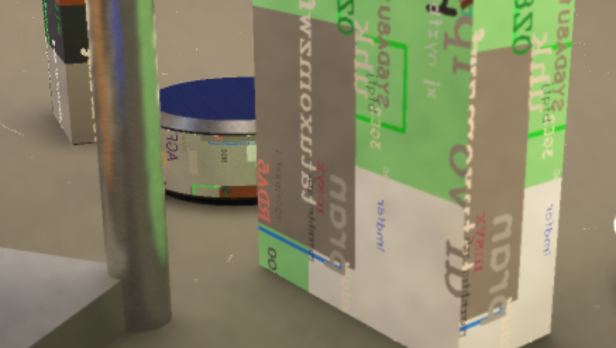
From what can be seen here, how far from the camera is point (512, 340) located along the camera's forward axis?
265mm

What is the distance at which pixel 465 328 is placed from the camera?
252mm

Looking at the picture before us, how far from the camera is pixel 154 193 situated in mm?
274

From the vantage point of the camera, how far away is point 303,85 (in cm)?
28.5

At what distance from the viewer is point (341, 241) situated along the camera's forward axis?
28.5 cm

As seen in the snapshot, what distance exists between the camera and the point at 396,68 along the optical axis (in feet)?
0.820

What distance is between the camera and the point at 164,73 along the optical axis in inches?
24.21

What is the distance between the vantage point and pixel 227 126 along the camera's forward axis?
372 millimetres

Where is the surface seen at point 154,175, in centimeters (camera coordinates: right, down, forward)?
(-4.3, 0.0, 27.2)

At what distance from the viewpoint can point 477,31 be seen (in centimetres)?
22.6

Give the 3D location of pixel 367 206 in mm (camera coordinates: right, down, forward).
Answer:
(17, 9, 272)

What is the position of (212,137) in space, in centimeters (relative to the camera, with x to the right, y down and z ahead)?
(-3.6, -1.4, 37.1)
